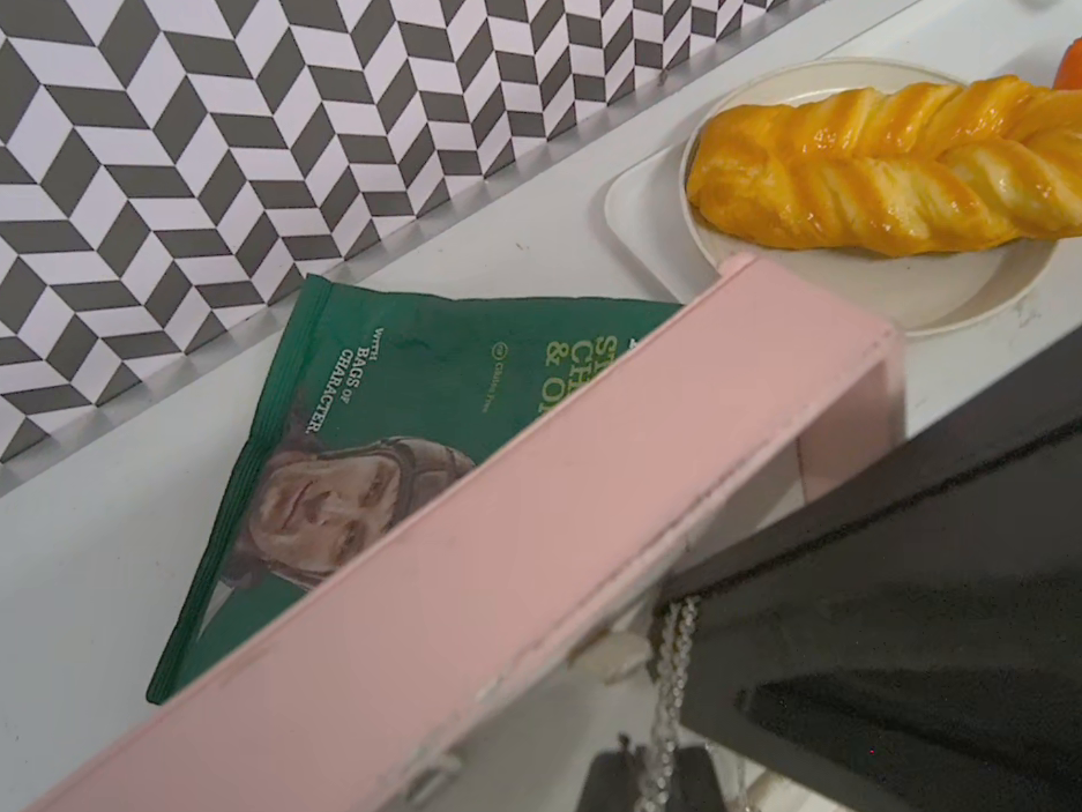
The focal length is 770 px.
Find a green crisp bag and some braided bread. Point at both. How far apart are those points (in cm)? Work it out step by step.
Green crisp bag: pixel (408, 382), depth ≈ 37.8 cm
Braided bread: pixel (923, 171), depth ≈ 37.5 cm
Gap in the image plane ≈ 26.8 cm
Depth gap = 37.8 - 37.5 = 0.3 cm
Total distance = √(gap in the image plane² + depth gap²) = √(26.8² + 0.3²) = 26.8 cm
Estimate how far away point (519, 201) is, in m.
0.46
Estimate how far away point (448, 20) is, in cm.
39.6
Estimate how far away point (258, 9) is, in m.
0.34
